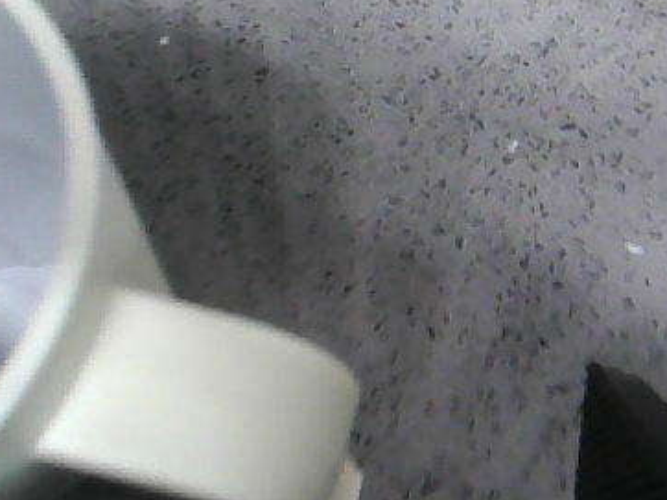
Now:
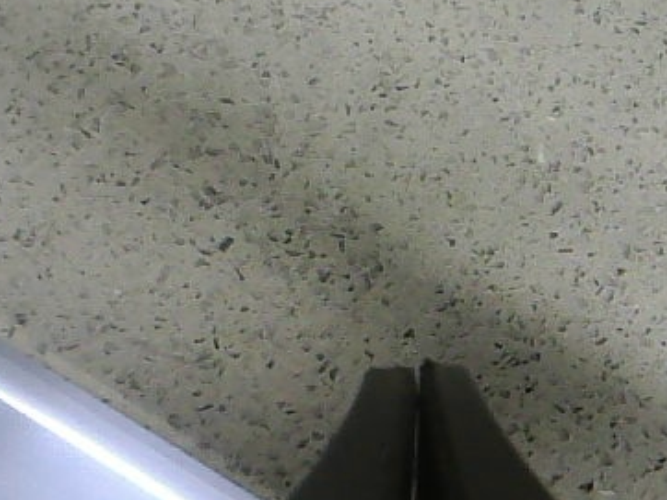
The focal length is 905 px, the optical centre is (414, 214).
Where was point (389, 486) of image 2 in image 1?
on the gripper
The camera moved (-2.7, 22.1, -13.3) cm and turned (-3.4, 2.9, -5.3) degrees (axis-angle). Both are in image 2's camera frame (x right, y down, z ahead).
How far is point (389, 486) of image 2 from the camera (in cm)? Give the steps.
In image 1: it moves with the camera, so can't triangulate
Depth by eye ≈ 8.4 cm
